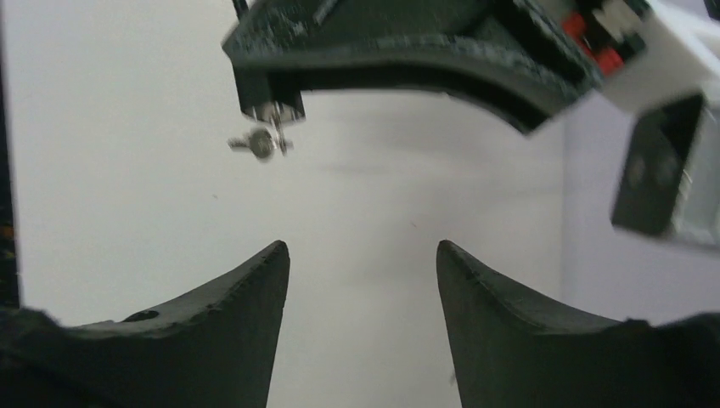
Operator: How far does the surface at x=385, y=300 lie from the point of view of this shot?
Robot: ~40.0 cm
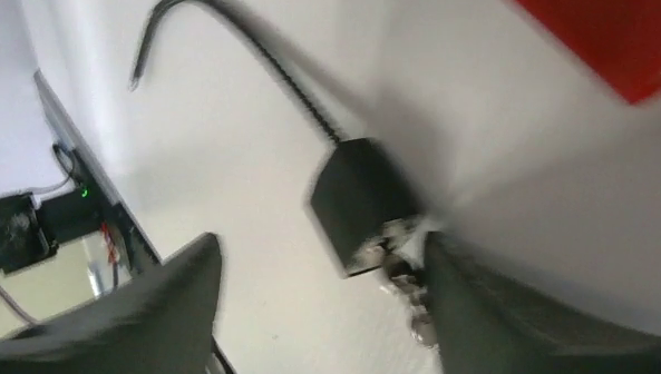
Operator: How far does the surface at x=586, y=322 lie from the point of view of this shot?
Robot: ~7.9 cm
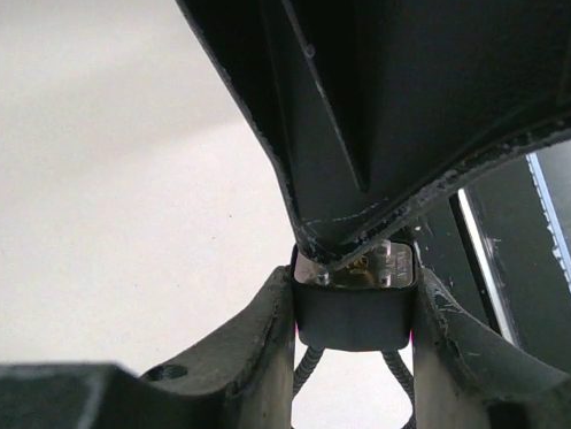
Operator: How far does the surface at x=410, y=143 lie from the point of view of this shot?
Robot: ~8.2 cm
